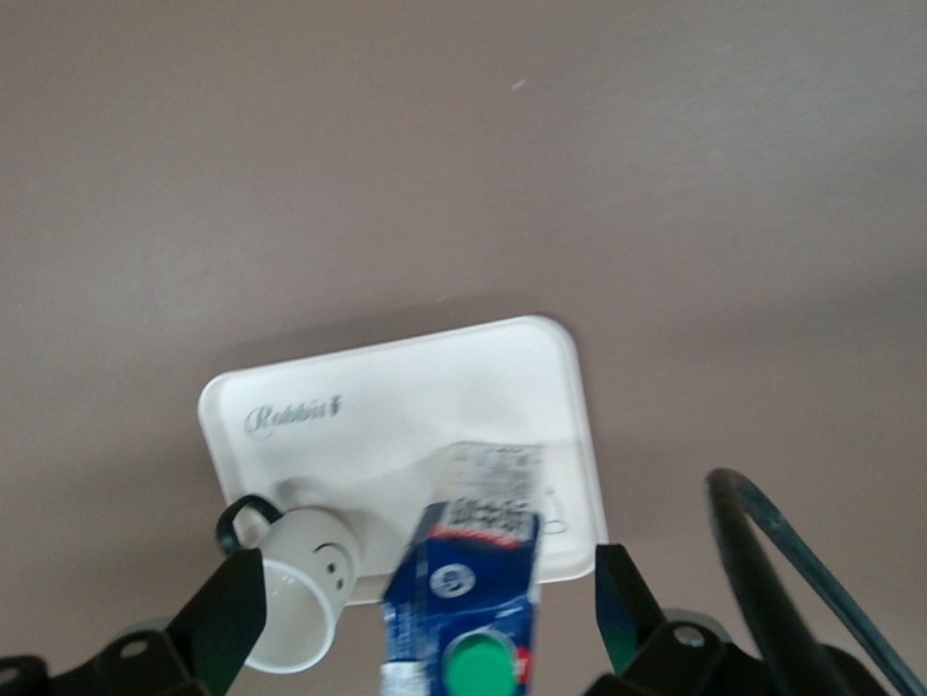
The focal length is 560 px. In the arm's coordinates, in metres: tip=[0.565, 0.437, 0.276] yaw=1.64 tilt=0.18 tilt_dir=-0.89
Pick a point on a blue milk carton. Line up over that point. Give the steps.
Blue milk carton: pixel (461, 598)
Where the gripper would land: (502, 351)
Error right in the image ≈ -0.006 m
Error up in the image ≈ -0.082 m
Image right, in the arm's axes = (cos(yaw), sin(yaw)) = (cos(1.64), sin(1.64)) = (-0.069, 0.998)
Image up, in the arm's axes = (-sin(yaw), cos(yaw)) = (-0.998, -0.069)
Move = error right · image right + error up · image up = -0.006 · (-0.069, 0.998) + (-0.082) · (-0.998, -0.069) = (0.082, 0.000) m
Target = tip + move = (0.565, 0.437) + (0.082, 0.000) = (0.647, 0.437) m
Length of the move = √(0.082² + 0.000²) = 0.082 m
Lined up already (within 0.02 m)? 0.082 ≥ 0.02, so no
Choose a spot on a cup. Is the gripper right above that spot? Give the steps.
Cup: pixel (310, 551)
Where the gripper would land: (502, 351)
Error right in the image ≈ -0.139 m
Error up in the image ≈ -0.143 m
Image right, in the arm's axes = (cos(yaw), sin(yaw)) = (cos(1.64), sin(1.64)) = (-0.069, 0.998)
Image up, in the arm's axes = (-sin(yaw), cos(yaw)) = (-0.998, -0.069)
Move = error right · image right + error up · image up = -0.139 · (-0.069, 0.998) + (-0.143) · (-0.998, -0.069) = (0.152, -0.129) m
Target = tip + move = (0.565, 0.437) + (0.152, -0.129) = (0.717, 0.308) m
Length of the move = √(0.152² + (-0.129)²) = 0.199 m
Lined up (within 0.02 m)? 0.199 ≥ 0.02, so no
